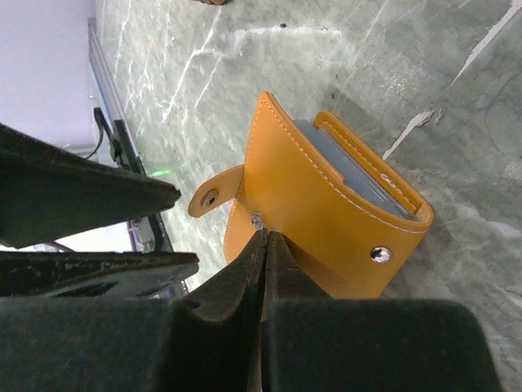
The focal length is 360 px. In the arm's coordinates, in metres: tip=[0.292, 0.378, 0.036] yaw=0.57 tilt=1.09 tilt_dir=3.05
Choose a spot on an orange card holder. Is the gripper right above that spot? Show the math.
Orange card holder: pixel (350, 216)
Spot straight below the gripper: (269, 238)
Error right in the picture ≈ 0.041 m
Error up in the picture ≈ 0.022 m
Picture right, in the arm's axes = (cos(yaw), sin(yaw)) = (cos(0.57), sin(0.57)) = (0.842, 0.540)
Picture up, in the arm's axes = (-sin(yaw), cos(yaw)) = (-0.540, 0.842)
Move = error right × picture right + error up × picture up = 0.041 × (0.842, 0.540) + 0.022 × (-0.540, 0.842) = (0.023, 0.041) m
Target = tip + move = (0.292, 0.378) + (0.023, 0.041) = (0.315, 0.419) m
Length of the move = √(0.023² + 0.041²) = 0.047 m
Lined up (within 0.02 m)? 0.047 ≥ 0.02, so no
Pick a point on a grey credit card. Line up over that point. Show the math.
Grey credit card: pixel (360, 181)
Spot straight below the gripper: (269, 238)
Error right in the picture ≈ 0.034 m
Error up in the picture ≈ 0.031 m
Picture right, in the arm's axes = (cos(yaw), sin(yaw)) = (cos(0.57), sin(0.57)) = (0.842, 0.540)
Picture up, in the arm's axes = (-sin(yaw), cos(yaw)) = (-0.540, 0.842)
Move = error right × picture right + error up × picture up = 0.034 × (0.842, 0.540) + 0.031 × (-0.540, 0.842) = (0.012, 0.044) m
Target = tip + move = (0.292, 0.378) + (0.012, 0.044) = (0.304, 0.422) m
Length of the move = √(0.012² + 0.044²) = 0.046 m
Lined up to begin with (within 0.02 m)? 0.046 ≥ 0.02, so no
